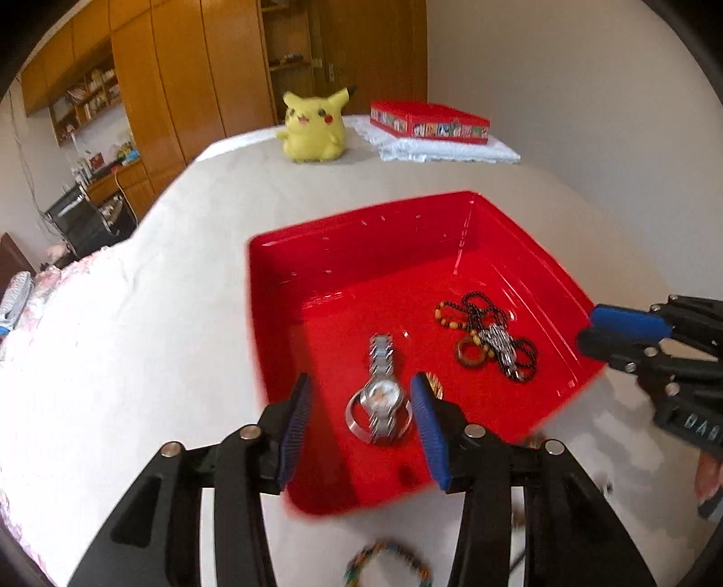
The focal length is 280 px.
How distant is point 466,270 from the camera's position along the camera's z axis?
0.286 meters

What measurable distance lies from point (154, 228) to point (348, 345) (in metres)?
0.459

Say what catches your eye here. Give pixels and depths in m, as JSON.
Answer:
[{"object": "watch", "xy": [380, 393], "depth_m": 0.192}, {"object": "red tray", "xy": [533, 253], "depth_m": 0.219}]

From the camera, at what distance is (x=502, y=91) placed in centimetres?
106.6

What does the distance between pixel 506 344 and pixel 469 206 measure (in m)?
0.160

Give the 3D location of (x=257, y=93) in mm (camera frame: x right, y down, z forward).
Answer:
(-689, -1416, 1330)

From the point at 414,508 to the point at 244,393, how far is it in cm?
15.7

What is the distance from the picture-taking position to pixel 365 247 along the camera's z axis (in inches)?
11.09

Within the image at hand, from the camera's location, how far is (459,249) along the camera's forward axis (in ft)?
1.007

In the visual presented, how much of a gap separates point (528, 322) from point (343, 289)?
0.189 meters

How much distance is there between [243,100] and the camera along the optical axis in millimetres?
1343

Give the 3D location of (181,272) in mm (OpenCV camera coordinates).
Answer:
(-239, -47, 311)

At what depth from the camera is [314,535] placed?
0.447 feet

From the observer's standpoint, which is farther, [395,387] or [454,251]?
[454,251]

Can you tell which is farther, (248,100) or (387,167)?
(248,100)

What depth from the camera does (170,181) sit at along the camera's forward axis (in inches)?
63.37

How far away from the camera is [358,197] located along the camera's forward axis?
396mm

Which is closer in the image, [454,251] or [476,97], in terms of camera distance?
[454,251]
